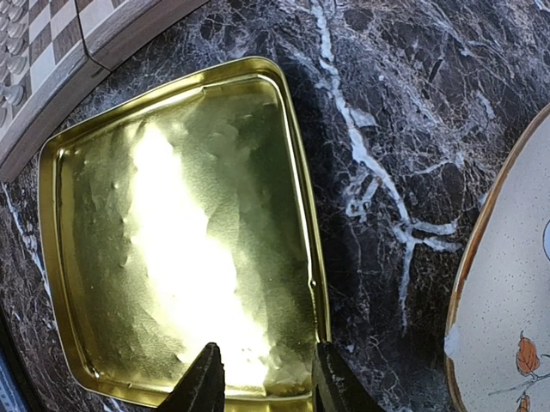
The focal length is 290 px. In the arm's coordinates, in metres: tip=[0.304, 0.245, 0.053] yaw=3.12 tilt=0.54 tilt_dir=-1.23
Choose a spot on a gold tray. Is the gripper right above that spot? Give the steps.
Gold tray: pixel (178, 222)
Spot straight below the gripper: (285, 321)
Offset right in the picture ≈ -0.055 m
Offset up in the picture ≈ 0.047 m
Picture right, in the arm's axes = (cos(yaw), sin(yaw)) = (cos(3.12), sin(3.12)) = (-1.000, 0.022)
Picture up, in the arm's axes = (-sin(yaw), cos(yaw)) = (-0.022, -1.000)
Move = offset right * picture right + offset up * picture up = -0.055 * (-1.000, 0.022) + 0.047 * (-0.022, -1.000) = (0.054, -0.048) m
New position = tip + move = (0.304, 0.245) + (0.054, -0.048) = (0.358, 0.197) m
Distance to move = sqrt(0.054^2 + (-0.048)^2) = 0.072 m
Lined up (within 0.02 m)? 0.072 >= 0.02, so no
